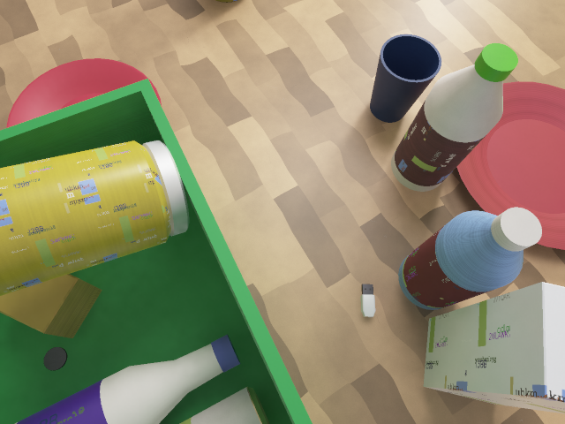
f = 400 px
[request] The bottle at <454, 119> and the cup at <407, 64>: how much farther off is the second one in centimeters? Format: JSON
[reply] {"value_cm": 13.0}
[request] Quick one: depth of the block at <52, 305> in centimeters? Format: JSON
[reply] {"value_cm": 36.1}
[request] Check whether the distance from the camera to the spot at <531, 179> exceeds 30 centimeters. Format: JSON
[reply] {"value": true}
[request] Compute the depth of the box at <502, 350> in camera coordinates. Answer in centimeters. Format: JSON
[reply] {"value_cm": 28.2}
